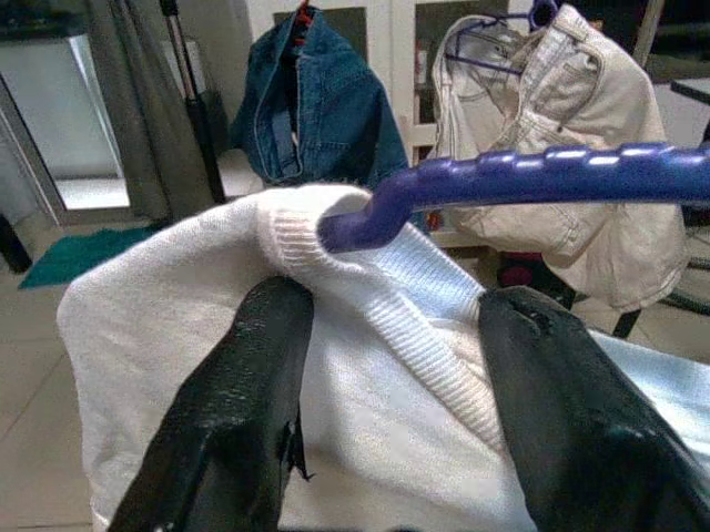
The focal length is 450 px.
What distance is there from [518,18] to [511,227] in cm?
31.4

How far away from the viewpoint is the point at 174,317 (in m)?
0.108

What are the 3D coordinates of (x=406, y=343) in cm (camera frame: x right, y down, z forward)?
(1.0, 1.6, 9.6)

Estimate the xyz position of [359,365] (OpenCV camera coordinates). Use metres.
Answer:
(0.000, 0.023, 0.104)

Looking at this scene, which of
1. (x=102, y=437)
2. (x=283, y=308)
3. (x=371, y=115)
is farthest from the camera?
(x=371, y=115)

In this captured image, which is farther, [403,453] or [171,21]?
[171,21]

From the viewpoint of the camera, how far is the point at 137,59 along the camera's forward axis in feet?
4.224

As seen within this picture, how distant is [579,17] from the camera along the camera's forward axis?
0.611 metres

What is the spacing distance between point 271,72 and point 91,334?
640mm

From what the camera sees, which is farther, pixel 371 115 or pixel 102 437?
pixel 371 115

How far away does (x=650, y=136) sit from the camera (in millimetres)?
608

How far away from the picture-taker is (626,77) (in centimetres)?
59.5

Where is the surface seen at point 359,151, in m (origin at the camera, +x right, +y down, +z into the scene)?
(0.002, -0.160, 0.629)

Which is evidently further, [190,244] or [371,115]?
[371,115]

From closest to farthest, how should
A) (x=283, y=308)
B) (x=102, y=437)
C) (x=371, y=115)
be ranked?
(x=283, y=308) < (x=102, y=437) < (x=371, y=115)

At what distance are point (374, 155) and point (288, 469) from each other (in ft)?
1.949

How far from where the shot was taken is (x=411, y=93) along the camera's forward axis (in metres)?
1.161

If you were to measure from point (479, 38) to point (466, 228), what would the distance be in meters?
0.307

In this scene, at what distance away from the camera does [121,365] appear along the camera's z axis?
117mm

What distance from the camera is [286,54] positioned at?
0.667m

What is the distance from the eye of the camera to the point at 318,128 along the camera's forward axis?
0.598 meters

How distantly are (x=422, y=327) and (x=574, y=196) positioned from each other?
0.040 metres

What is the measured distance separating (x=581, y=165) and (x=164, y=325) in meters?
0.096
